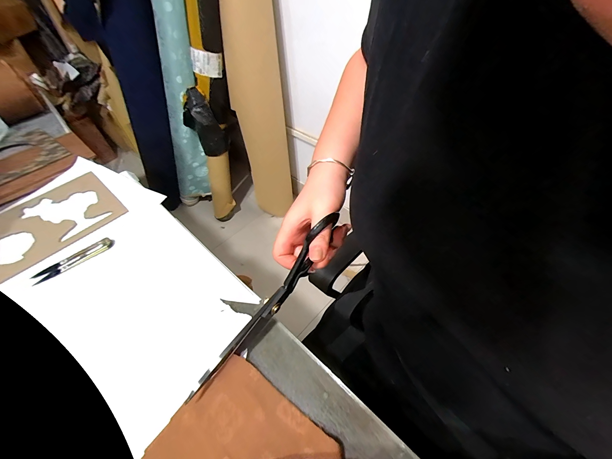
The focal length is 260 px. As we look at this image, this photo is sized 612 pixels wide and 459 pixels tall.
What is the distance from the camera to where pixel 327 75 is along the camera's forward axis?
1.117 meters

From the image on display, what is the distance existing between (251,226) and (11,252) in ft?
3.349

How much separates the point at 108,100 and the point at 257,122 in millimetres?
1055

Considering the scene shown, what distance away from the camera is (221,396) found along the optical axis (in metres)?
0.258

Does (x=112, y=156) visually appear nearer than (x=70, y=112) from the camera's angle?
No

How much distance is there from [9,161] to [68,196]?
0.225 m

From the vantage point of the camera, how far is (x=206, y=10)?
0.817 metres

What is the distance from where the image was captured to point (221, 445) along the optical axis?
0.774 ft

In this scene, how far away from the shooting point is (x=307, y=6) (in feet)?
2.996

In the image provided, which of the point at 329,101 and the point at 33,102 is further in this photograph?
the point at 329,101

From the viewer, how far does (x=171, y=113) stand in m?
1.115

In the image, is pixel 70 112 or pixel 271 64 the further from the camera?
pixel 70 112

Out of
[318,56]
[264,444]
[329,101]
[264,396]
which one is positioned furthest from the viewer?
[329,101]

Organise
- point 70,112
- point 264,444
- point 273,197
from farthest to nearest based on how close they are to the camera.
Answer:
point 70,112, point 273,197, point 264,444

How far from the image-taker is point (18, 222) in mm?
427

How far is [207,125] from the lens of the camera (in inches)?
41.32

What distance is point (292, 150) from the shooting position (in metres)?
1.275

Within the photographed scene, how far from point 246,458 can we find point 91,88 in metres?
1.993

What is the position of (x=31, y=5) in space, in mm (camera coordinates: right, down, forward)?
(-1652, -1350, 1586)

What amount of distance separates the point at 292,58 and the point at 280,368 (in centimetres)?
106.0

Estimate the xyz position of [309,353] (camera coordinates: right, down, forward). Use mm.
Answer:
(4, 138, 292)

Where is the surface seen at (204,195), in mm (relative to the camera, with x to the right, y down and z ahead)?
(-569, -190, 1474)

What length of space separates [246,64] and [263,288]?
90.4cm
